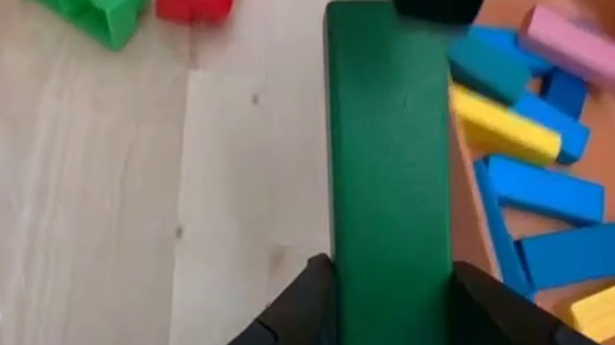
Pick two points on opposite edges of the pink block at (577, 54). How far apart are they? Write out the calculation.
True size ~ 2.8 cm
Edges: (570, 70), (590, 29)
Size in the image = sqrt((590 - 570)**2 + (70 - 29)**2) = 46 px
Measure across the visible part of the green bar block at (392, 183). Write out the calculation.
True size ~ 2.3 cm
Edges: (332, 186), (449, 182)
Size in the image = sqrt((449 - 332)**2 + (186 - 182)**2) = 117 px
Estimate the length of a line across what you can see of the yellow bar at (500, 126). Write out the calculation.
True size ~ 2.5 cm
Edges: (489, 151), (509, 110)
Size in the image = sqrt((509 - 489)**2 + (151 - 110)**2) = 46 px
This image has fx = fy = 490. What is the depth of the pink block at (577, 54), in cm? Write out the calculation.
Distance from the camera = focal length * true size / size in the image = 490 * 2.8 / 46 = 29.8 cm
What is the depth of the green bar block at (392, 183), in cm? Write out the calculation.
Distance from the camera = focal length * true size / size in the image = 490 * 2.3 / 117 = 9.6 cm
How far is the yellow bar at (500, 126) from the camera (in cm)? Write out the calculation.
Distance from the camera = focal length * true size / size in the image = 490 * 2.5 / 46 = 26.6 cm
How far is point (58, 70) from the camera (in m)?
0.26
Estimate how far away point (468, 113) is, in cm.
27.0
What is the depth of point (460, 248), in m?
0.23
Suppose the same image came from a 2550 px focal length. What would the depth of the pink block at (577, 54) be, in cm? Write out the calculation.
Distance from the camera = focal length * true size / size in the image = 2550 * 2.8 / 46 = 155.2 cm
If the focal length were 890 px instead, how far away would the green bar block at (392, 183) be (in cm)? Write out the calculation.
Distance from the camera = focal length * true size / size in the image = 890 * 2.3 / 117 = 17.5 cm
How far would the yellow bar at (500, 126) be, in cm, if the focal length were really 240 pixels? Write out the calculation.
Distance from the camera = focal length * true size / size in the image = 240 * 2.5 / 46 = 13.0 cm
